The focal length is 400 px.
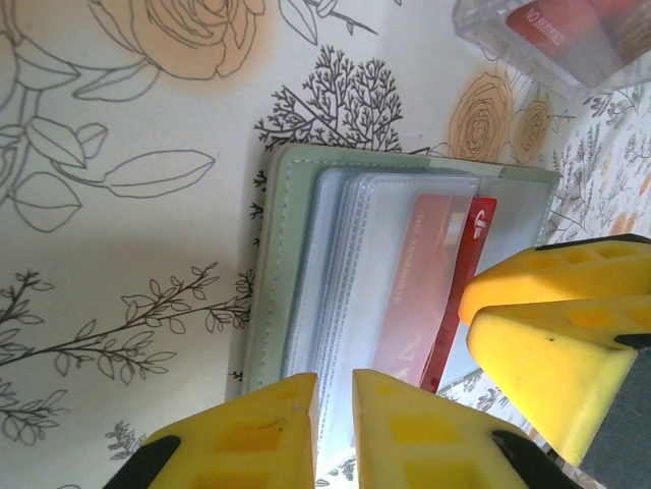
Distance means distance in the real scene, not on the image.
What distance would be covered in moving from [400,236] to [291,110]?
4.4 cm

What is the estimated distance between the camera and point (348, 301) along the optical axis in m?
0.103

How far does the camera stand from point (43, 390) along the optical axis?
7.3 centimetres

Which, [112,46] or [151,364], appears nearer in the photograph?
[112,46]

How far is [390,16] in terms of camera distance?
0.317 feet

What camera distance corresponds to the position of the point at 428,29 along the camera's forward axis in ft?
0.349

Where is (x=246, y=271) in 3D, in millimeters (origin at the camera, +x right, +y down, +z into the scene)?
(-20, 6, 95)

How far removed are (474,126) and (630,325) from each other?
0.077 m

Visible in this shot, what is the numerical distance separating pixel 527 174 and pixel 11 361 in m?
0.174

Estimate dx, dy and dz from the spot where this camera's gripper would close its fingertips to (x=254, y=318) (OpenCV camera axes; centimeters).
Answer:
(-2.0, -1.6, 0.4)

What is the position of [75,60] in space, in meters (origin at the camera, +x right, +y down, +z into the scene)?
(-0.039, -0.028, 0.060)

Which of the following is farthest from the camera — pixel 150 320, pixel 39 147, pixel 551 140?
pixel 551 140

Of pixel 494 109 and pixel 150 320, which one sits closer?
pixel 150 320

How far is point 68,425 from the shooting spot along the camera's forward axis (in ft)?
0.259

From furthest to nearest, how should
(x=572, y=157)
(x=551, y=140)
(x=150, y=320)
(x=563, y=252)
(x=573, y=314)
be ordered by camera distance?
(x=572, y=157)
(x=551, y=140)
(x=563, y=252)
(x=573, y=314)
(x=150, y=320)

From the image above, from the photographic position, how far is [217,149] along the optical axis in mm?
80

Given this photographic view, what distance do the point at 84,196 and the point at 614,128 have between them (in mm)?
278

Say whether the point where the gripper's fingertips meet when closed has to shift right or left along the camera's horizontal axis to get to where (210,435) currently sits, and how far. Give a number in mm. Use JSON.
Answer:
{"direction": "left", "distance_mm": 22}

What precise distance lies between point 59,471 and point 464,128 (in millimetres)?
143

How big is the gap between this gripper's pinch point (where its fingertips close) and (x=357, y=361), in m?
0.023

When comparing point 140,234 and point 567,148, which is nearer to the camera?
point 140,234

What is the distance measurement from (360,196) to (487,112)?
76 millimetres

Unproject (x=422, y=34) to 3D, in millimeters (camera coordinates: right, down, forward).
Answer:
(25, -57, 106)

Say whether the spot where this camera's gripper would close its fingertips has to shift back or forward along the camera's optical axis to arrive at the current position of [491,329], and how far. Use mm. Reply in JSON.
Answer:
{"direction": "forward", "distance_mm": 19}

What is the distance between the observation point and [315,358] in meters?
0.109

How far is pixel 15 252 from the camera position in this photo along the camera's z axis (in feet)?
0.208

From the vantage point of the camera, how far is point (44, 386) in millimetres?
73
